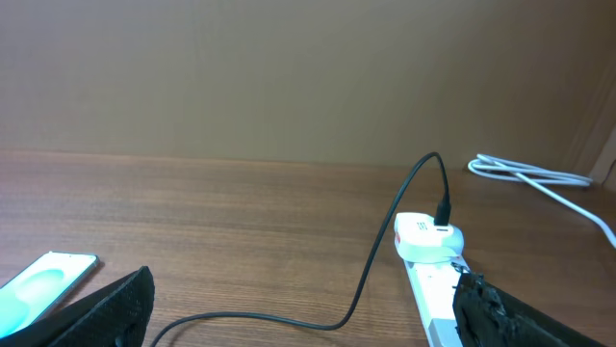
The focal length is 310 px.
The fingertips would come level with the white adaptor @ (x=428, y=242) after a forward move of 19.8 centimeters.
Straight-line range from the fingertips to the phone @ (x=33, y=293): 35.6 centimeters.
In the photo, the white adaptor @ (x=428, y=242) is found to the right of the gripper.
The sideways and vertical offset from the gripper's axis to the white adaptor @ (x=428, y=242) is 13.0 centimeters right and 13.3 centimeters down.
